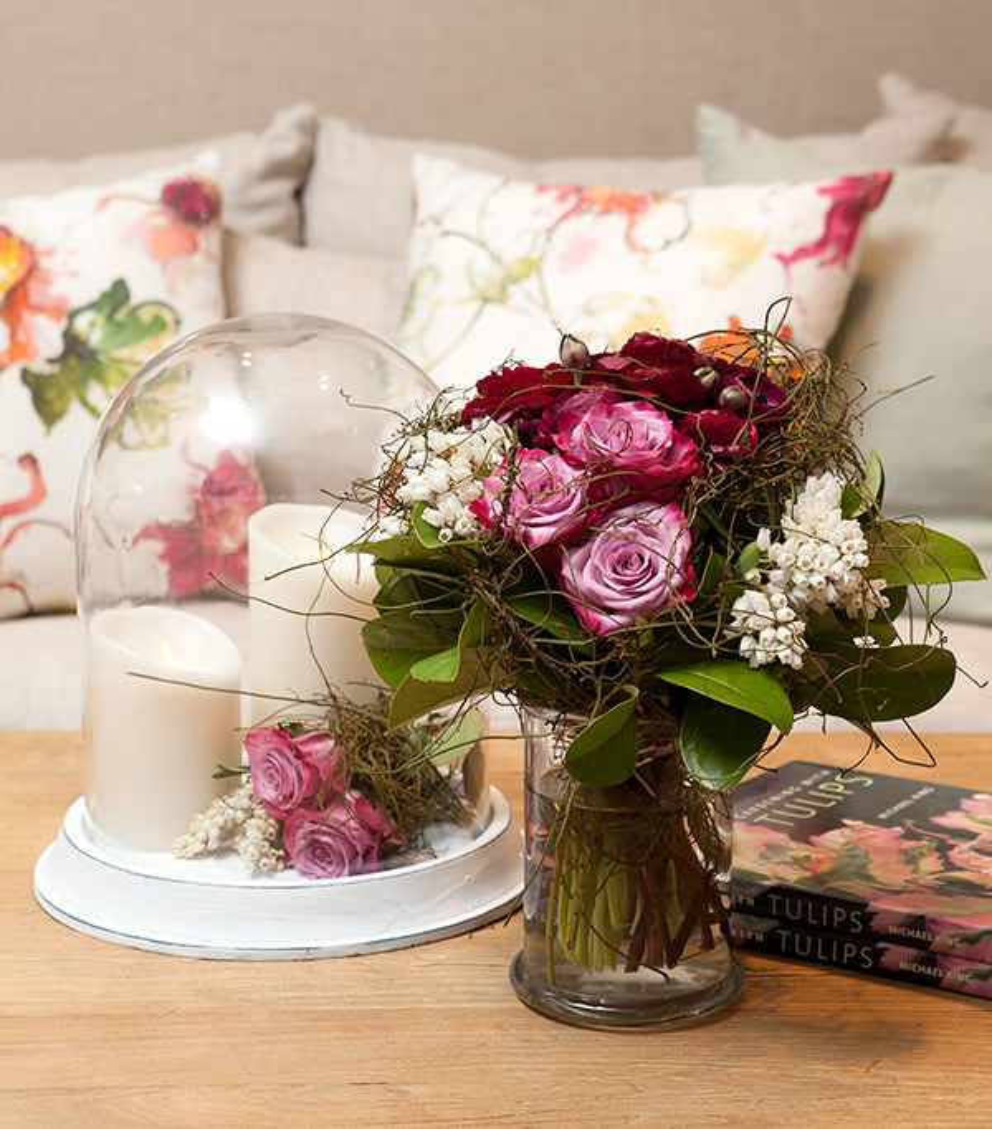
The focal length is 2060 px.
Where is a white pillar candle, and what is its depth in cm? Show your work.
Pixel: (157, 721)
Edge pixels: (146, 850), (169, 609)
Size in pixels = √((169 - 146)² + (850 - 609)²) = 242 px
True size ≈ 12.7 cm
Distance = focal length · true size / size in pixels = 2060 · 12.7 / 242 = 108.1 cm
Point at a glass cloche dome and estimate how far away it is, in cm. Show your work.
Pixel: (227, 552)
Edge pixels: (128, 845), (306, 319)
Size in pixels = √((306 - 128)² + (845 - 319)²) = 555 px
True size ≈ 30.5 cm
Distance = focal length · true size / size in pixels = 2060 · 30.5 / 555 = 113.2 cm
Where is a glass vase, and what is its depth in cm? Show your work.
Pixel: (624, 888)
Edge pixels: (581, 719), (643, 1024)
Size in pixels = √((643 - 581)² + (1024 - 719)²) = 311 px
True size ≈ 14.3 cm
Distance = focal length · true size / size in pixels = 2060 · 14.3 / 311 = 94.7 cm
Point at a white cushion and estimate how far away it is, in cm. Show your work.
Pixel: (615, 263)
Edge pixels: (410, 280), (857, 247)
Size in pixels = √((857 - 410)² + (280 - 247)²) = 448 px
True size ≈ 39.4 cm
Distance = focal length · true size / size in pixels = 2060 · 39.4 / 448 = 181.2 cm
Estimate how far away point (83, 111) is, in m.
2.397
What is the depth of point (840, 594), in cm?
88.8
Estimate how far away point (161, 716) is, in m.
1.075
